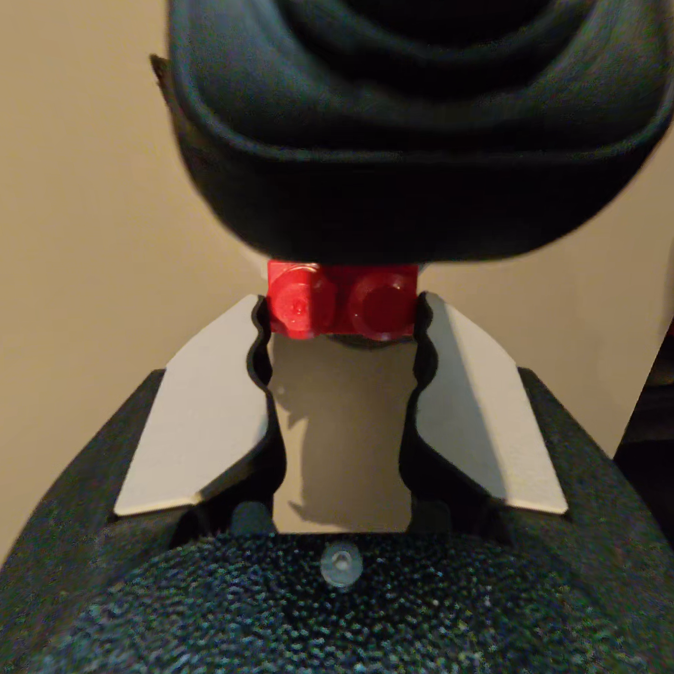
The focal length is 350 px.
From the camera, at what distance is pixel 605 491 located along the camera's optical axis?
0.208 ft

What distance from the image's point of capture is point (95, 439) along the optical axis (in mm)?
74

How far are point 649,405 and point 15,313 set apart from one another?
0.408m

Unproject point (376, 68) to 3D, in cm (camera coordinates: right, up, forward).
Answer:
(0.4, 2.5, 3.1)

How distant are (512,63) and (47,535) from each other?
9.0 centimetres

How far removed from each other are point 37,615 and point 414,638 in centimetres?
5.1

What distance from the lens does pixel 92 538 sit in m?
0.058

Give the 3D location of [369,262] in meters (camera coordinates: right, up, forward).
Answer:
(0.004, 0.010, 0.043)

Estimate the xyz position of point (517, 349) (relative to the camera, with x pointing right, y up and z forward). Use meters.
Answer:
(0.114, -0.007, 0.213)

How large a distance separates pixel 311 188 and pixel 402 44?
0.050 ft

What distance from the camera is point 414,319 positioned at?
0.132 meters

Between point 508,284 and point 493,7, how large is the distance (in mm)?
191

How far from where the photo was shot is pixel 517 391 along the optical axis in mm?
85

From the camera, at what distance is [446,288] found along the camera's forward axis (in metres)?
0.202

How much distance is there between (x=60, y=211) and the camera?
0.638ft

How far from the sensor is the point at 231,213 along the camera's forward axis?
0.123 ft

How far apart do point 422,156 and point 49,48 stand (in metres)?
0.237

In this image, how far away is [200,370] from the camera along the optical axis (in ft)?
0.299
